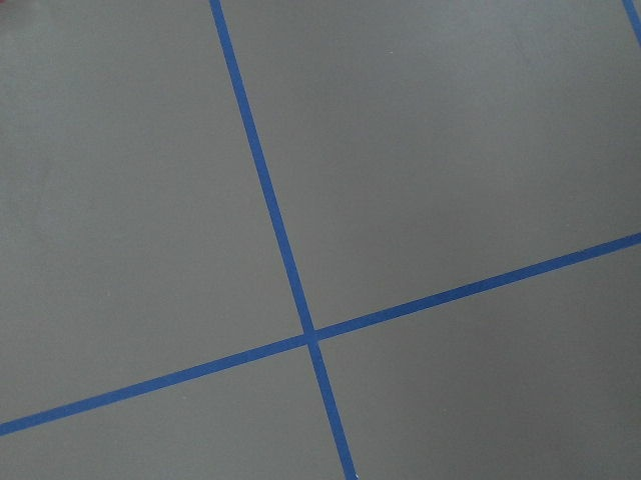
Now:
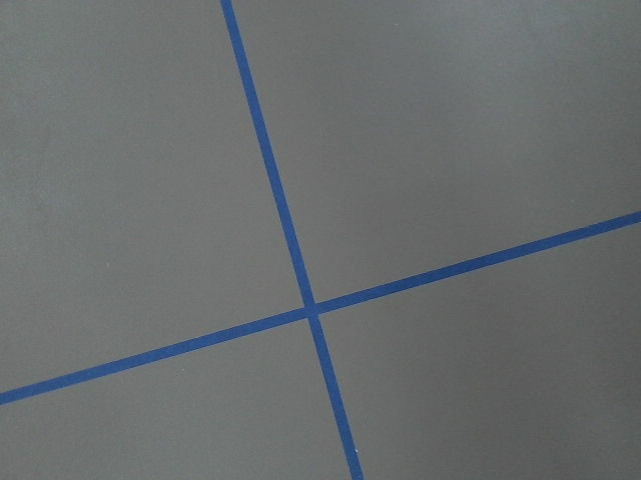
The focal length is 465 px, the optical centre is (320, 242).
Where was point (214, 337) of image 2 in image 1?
[215, 365]
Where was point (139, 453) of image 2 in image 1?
out of view
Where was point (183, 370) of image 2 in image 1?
[184, 398]
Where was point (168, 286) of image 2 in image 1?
[168, 315]
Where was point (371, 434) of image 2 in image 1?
[371, 460]
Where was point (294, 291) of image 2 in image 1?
[294, 318]
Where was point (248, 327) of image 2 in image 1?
[248, 355]
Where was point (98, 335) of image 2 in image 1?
[99, 364]
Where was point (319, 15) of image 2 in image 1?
[315, 43]
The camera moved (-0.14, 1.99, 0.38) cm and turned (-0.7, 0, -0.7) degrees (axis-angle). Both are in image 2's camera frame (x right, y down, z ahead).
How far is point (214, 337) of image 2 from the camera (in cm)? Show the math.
Match in image 1: (215, 365)
Lens distortion: small
With the camera's turn undone = (215, 365) rotated by (0.7, 0, 0.7) degrees = (214, 358)
Parallax in y = 358 - 337 = 21 px
Pixels from centre = 358 - 242 = 116 px
Depth = (focal length * move down - pixels from centre * move ahead) / parallax = (465 * 1.99 - 116 * 0.38) / 21 = (925.35 - 44.08) / 21 = 881.27 / 21 = 42.0 cm
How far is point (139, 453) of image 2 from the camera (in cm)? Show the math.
Match in image 1: out of view, so can't triangulate
Depth: about 41.5 cm
